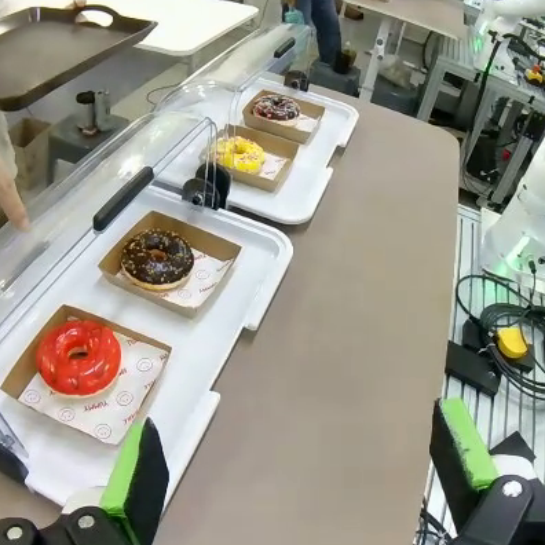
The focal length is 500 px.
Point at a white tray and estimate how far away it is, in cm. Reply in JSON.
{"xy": [68, 461], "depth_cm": 44.6}
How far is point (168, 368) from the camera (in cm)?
54.5
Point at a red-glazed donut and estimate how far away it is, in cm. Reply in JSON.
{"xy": [80, 354], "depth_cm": 50.9}
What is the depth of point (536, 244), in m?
0.938
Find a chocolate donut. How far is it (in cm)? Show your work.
Location: (157, 258)
Edge pixels: (121, 255), (192, 263)
Span in the image = sqrt((192 - 121)**2 + (263 - 255)**2) = 71 px
Real span ~ 9.0 cm
Depth = focal length * real span / span in the image = 500 * 9.0 / 71 = 63.4 cm
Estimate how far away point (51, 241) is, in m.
0.403
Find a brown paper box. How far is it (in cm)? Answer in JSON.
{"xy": [205, 241], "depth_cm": 66.8}
